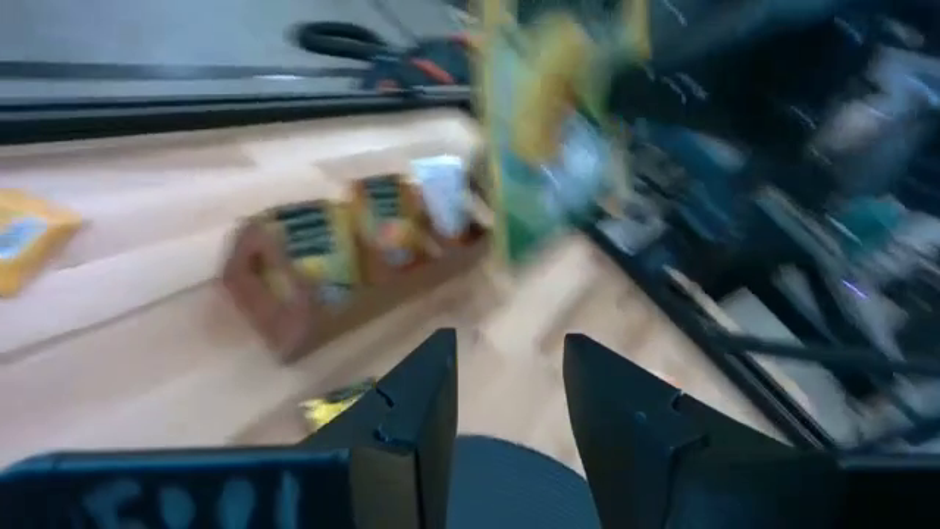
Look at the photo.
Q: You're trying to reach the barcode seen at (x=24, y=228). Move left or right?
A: Left.
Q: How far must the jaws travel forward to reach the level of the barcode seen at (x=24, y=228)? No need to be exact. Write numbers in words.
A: Fifteen centimetres.
